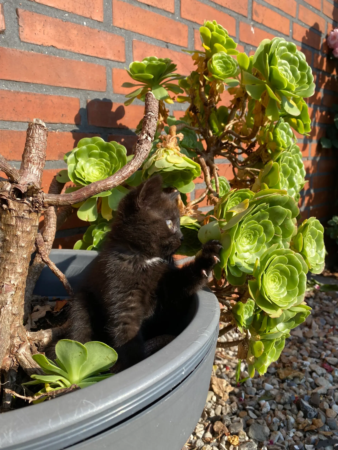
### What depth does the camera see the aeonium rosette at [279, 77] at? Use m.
Around 0.644 m.

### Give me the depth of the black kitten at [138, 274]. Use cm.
Around 60.3 cm.

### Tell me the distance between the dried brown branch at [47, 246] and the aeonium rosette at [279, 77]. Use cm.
Around 41.2 cm.

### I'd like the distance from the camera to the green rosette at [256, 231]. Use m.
Around 0.567 m.

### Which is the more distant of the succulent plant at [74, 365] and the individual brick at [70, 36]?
The individual brick.

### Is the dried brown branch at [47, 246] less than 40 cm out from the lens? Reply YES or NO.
NO.

